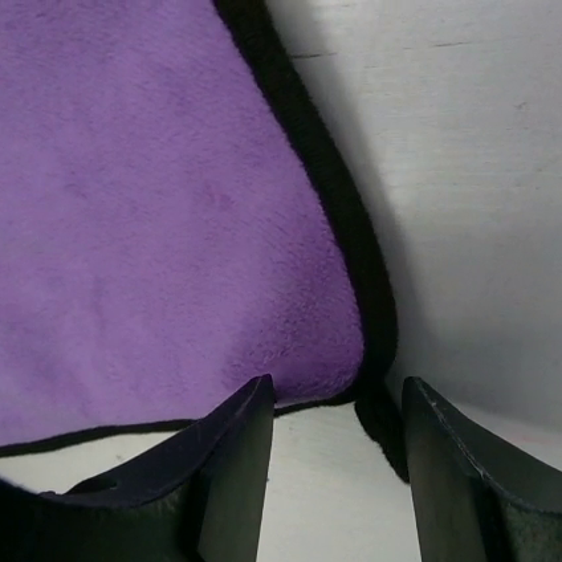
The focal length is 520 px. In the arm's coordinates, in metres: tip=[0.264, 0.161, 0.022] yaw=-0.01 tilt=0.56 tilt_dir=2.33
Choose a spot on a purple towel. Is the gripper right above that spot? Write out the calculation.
Purple towel: pixel (135, 208)
Where the gripper would land: (343, 380)
Offset right in the image: about -0.068 m
Offset up in the image: about 0.044 m
Image right, in the arm's axes = (cos(yaw), sin(yaw)) = (cos(-0.01), sin(-0.01)) = (1.000, -0.010)
Image up, in the arm's axes = (-sin(yaw), cos(yaw)) = (0.010, 1.000)
Move = offset right * image right + offset up * image up = -0.068 * (1.000, -0.010) + 0.044 * (0.010, 1.000) = (-0.068, 0.045) m
New position = tip + move = (0.264, 0.161) + (-0.068, 0.045) = (0.196, 0.206) m
Distance to move = sqrt((-0.068)^2 + 0.045^2) = 0.082 m
Lined up (within 0.02 m)? 0.082 >= 0.02, so no
